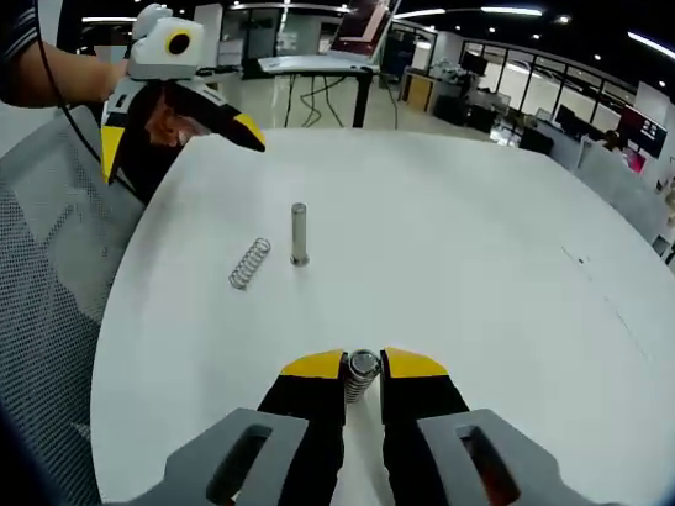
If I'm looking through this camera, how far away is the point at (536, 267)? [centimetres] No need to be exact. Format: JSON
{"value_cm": 25}

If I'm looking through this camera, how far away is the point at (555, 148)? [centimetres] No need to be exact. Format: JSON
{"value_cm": 297}

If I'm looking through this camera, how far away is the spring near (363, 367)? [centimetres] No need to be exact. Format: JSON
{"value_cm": 12}

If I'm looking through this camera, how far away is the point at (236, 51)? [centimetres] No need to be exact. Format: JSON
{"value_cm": 377}

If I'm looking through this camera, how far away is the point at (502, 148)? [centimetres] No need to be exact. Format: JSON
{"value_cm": 67}

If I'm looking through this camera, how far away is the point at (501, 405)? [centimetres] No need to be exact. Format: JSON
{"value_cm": 14}

